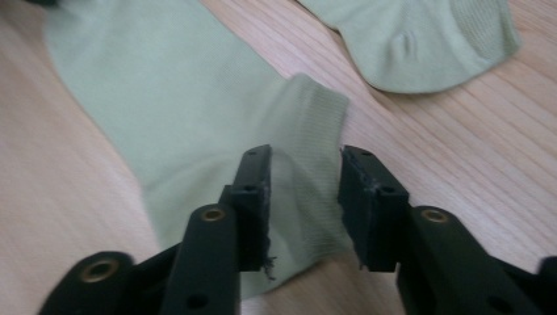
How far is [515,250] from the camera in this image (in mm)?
106

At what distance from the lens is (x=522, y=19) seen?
0.134 meters

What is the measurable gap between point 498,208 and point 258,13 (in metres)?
0.138

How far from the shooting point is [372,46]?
13.4 centimetres

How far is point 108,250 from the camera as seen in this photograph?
11.5cm

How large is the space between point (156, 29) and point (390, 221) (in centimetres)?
14.2

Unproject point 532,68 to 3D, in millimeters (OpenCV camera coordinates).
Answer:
(114, -39, 127)

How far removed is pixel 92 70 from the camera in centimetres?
14.0

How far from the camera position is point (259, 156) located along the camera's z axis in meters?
0.091

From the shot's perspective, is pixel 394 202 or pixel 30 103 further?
pixel 30 103

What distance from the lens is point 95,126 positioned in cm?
13.2

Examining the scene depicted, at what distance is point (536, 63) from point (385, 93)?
0.069 meters

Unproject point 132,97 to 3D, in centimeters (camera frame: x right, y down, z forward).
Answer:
(-6.9, -2.8, 13.4)

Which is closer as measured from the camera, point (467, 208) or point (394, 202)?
point (394, 202)

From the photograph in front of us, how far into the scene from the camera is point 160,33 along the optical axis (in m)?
0.145

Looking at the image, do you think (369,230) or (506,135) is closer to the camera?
(369,230)

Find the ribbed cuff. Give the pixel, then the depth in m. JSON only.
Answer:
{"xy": [315, 124], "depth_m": 0.125}

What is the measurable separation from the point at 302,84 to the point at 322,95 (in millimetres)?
10
